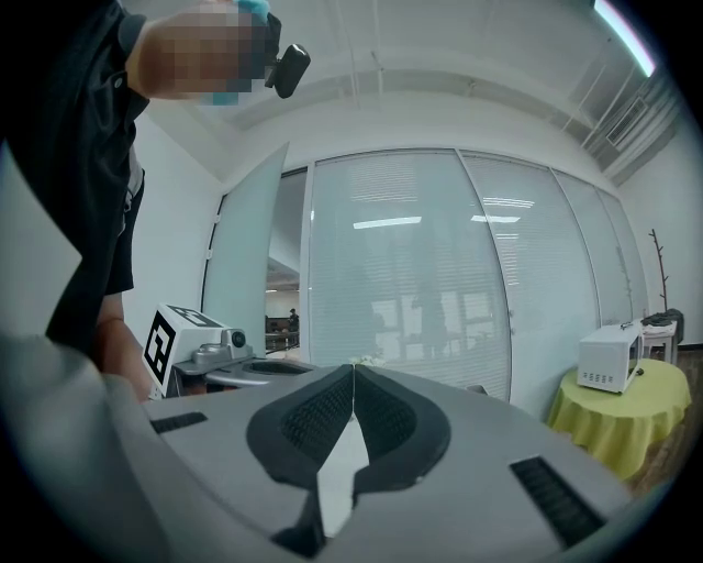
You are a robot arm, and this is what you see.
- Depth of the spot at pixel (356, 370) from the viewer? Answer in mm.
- 105 mm
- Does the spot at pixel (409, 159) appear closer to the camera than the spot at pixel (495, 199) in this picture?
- Nope
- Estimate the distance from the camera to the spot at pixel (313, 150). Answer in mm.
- 1140 mm
